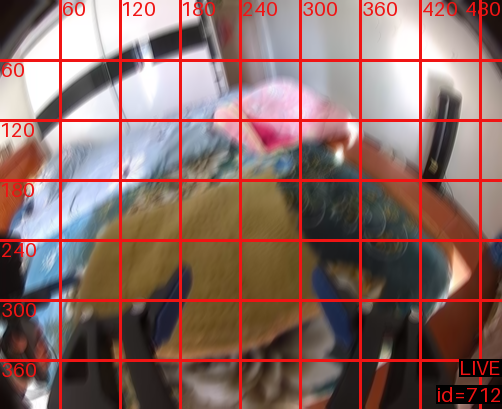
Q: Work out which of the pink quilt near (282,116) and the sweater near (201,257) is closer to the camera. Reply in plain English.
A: The sweater is closer to the camera.
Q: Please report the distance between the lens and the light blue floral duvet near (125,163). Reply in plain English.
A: Roughly 61.4 centimeters.
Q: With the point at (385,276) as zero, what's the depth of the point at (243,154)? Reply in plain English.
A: The point at (243,154) sits 33.1 centimeters further back.
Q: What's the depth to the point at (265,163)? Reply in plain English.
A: Depth: 49.9 centimeters.
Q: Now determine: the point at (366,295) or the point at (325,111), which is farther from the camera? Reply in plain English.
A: The point at (325,111), it's more distant.
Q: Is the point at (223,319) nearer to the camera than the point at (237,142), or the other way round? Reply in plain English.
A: The point at (223,319), by the look of it.
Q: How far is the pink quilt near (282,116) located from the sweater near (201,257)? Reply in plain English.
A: The distance is about 51.6 centimeters.
